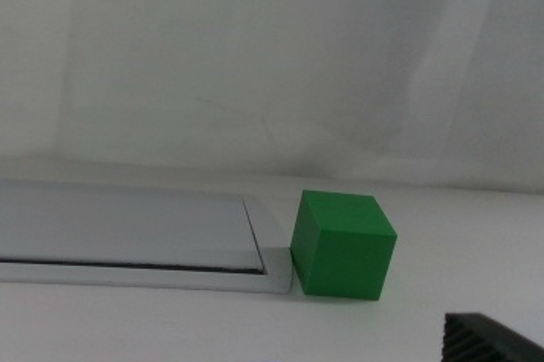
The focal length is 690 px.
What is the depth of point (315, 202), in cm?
44.9
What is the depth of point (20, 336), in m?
0.37
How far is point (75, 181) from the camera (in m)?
0.55
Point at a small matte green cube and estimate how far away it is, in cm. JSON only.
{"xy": [343, 245], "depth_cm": 42.6}
